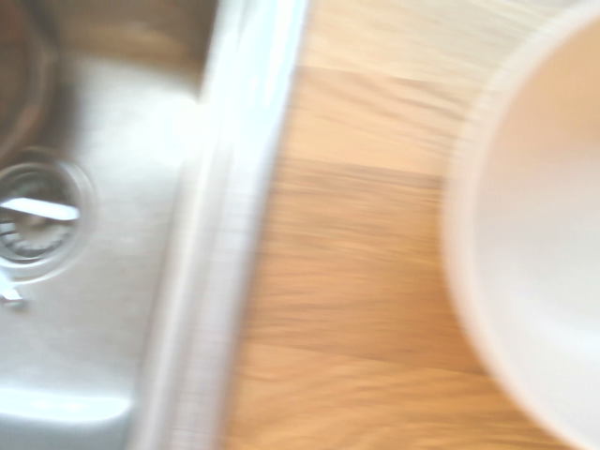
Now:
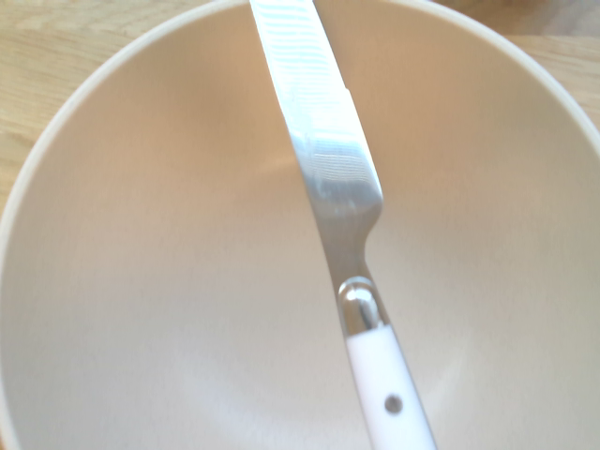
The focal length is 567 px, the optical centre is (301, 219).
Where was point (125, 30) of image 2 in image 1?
out of view
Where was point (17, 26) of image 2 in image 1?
out of view
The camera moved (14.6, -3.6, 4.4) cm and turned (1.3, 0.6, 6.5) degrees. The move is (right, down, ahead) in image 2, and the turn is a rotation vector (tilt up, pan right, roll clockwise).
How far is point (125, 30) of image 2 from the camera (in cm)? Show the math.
Same point in image 1: out of view, so can't triangulate
Depth by eye ≈ 26.2 cm
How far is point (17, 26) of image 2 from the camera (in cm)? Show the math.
Same point in image 1: out of view, so can't triangulate
Depth by eye ≈ 26.4 cm
